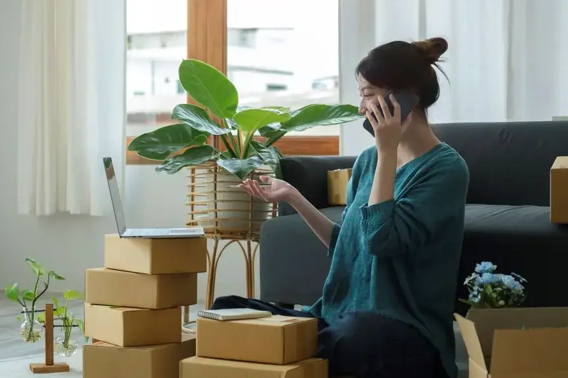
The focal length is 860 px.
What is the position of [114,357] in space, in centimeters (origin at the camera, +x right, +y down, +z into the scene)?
(-42, 41, 212)

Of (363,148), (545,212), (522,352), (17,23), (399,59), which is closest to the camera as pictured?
(522,352)

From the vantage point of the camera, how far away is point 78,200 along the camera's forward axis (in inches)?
163

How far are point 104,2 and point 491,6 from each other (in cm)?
181

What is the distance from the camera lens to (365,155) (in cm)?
222

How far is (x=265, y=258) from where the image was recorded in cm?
268

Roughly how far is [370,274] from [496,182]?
0.99 m

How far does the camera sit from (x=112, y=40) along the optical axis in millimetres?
4111

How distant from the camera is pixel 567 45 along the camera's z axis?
10.9ft

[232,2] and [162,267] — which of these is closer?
[162,267]

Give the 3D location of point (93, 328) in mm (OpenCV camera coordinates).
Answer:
(-489, 358, 2218)

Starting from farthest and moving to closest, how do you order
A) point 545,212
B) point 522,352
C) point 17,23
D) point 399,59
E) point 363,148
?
1. point 17,23
2. point 363,148
3. point 545,212
4. point 399,59
5. point 522,352

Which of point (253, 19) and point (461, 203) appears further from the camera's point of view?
point (253, 19)

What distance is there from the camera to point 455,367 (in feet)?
6.98

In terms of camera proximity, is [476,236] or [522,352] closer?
[522,352]

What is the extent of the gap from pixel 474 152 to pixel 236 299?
3.74ft

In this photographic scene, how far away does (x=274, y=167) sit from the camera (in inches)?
116

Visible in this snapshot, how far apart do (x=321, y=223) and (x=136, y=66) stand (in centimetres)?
238

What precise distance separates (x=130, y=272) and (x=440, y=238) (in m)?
0.77

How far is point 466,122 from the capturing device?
3.29 meters

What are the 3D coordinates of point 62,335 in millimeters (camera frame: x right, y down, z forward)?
(-668, 442, 2616)

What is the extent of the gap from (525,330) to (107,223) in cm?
289

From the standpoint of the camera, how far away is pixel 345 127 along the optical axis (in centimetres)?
365
